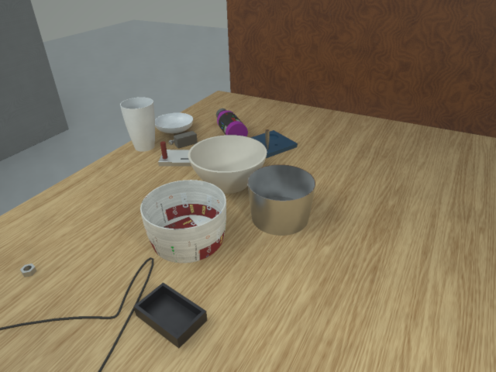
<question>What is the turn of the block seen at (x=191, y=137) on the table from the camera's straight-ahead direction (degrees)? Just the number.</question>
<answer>59</answer>
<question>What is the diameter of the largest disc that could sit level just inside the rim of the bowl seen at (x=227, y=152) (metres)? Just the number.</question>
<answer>0.131</answer>
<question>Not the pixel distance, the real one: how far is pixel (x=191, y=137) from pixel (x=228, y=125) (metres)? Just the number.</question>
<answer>0.084</answer>
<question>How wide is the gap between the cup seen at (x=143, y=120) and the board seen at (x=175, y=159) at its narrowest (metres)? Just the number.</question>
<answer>0.036</answer>
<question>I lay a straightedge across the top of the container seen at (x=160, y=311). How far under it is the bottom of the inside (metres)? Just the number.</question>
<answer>0.013</answer>
